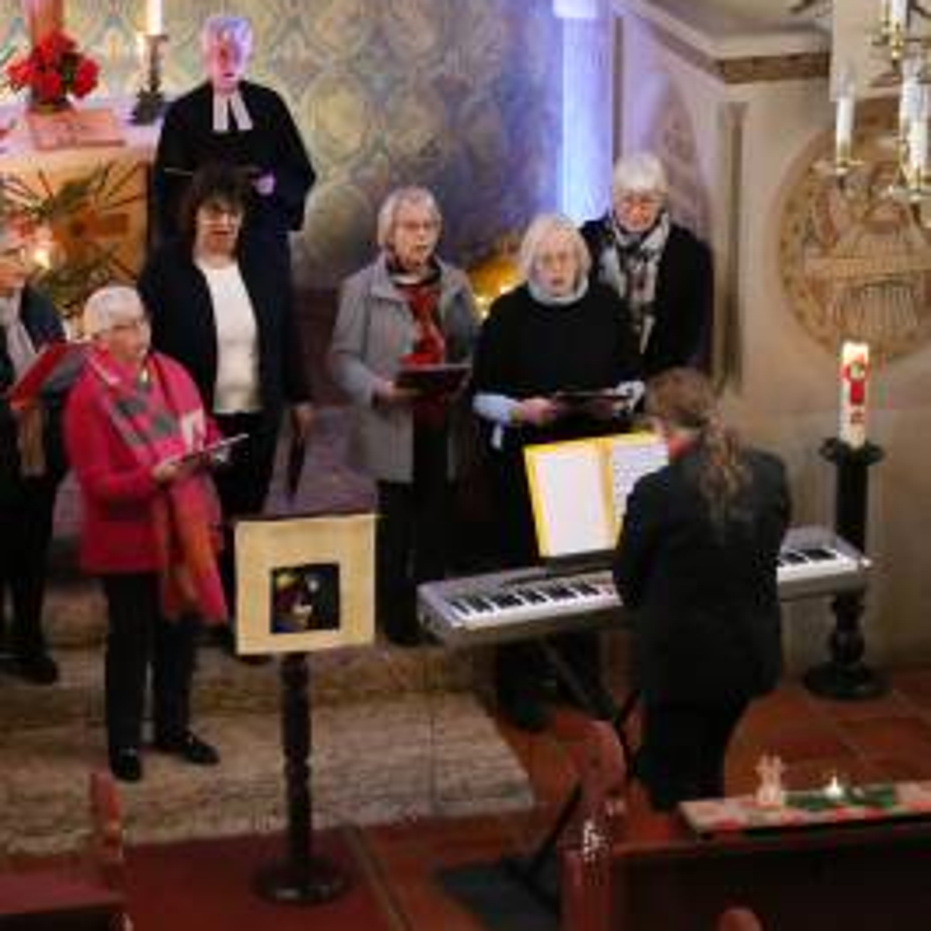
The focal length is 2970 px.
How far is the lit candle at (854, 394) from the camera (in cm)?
978.1
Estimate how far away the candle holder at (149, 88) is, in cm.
1170.3
